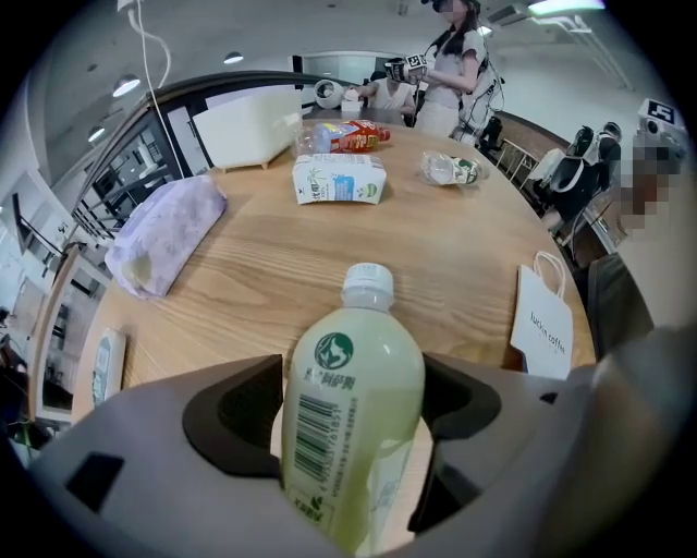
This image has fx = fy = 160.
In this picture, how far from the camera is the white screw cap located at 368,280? approximately 98 millimetres
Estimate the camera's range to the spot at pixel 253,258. approximately 135 millimetres
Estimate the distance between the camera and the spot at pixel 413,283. approximately 134 millimetres
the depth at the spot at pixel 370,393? approximately 65 millimetres
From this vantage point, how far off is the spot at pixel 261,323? approximately 106 millimetres
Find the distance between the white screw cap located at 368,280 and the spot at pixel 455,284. approximately 97 millimetres
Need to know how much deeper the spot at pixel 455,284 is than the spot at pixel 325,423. approximately 76 millimetres
